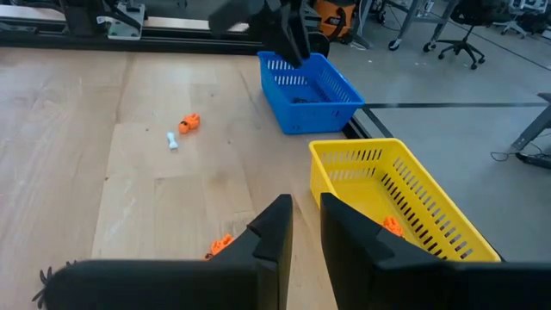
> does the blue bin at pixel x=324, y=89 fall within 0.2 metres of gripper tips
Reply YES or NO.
NO
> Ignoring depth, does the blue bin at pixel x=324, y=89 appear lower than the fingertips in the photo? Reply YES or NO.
NO
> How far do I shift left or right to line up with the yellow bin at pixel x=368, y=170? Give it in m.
right 0.095 metres
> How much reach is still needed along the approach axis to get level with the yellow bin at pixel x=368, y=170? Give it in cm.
20.3 centimetres
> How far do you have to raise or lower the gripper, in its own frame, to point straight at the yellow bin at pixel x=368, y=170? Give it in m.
down 0.075 metres
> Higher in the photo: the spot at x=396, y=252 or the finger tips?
the finger tips
